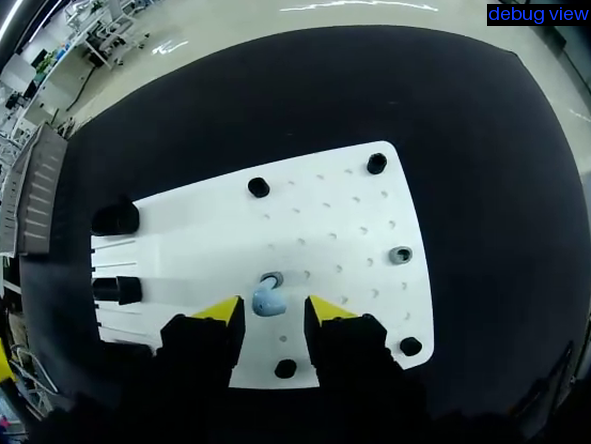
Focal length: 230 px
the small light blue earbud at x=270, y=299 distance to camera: 10.8 cm
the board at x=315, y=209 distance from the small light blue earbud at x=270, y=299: 6.6 cm
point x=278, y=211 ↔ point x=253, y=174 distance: 3.5 cm
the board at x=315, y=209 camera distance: 14.7 cm
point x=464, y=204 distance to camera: 13.7 cm
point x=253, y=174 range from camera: 15.8 cm
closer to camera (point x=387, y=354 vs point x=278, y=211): Point x=387, y=354
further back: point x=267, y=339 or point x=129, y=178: Point x=129, y=178
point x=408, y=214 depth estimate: 13.8 cm
